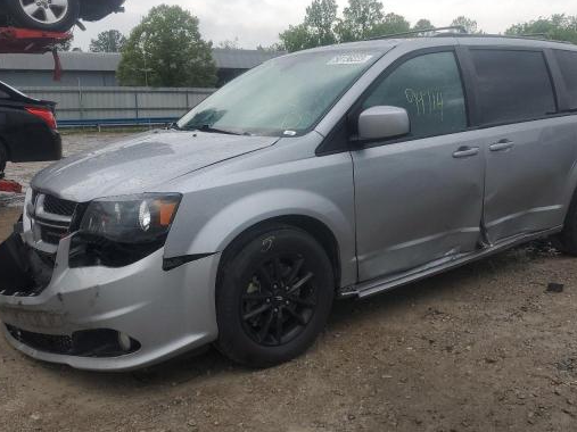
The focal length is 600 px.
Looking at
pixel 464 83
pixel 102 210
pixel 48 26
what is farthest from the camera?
pixel 48 26

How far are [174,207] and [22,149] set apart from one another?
5.78m

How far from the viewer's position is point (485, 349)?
3.31 meters

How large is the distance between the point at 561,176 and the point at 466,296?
4.12 feet

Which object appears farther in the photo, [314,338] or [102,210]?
[314,338]

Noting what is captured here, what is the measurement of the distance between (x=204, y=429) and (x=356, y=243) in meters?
1.29

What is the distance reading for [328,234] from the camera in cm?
327

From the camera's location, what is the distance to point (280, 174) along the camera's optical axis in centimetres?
305

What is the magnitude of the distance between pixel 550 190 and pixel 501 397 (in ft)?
7.12

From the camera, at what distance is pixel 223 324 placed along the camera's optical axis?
9.55ft

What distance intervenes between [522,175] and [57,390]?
3.22 meters

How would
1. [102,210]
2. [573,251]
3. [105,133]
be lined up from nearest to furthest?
1. [102,210]
2. [573,251]
3. [105,133]

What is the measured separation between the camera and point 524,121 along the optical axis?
4218mm

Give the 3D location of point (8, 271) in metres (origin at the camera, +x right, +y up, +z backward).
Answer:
(-1.45, -0.29, -3.21)

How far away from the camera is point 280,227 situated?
3059 millimetres

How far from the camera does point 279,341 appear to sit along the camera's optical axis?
3141mm

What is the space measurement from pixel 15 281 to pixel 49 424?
2.60 ft

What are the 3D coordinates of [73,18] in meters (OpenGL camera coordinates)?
(-2.75, 2.53, -7.79)

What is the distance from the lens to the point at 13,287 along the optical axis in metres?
3.09

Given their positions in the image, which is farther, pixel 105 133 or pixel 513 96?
pixel 105 133

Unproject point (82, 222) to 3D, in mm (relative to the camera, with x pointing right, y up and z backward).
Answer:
(-950, -28, -2830)

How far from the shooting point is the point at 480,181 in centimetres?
390

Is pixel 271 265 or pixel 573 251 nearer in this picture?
pixel 271 265
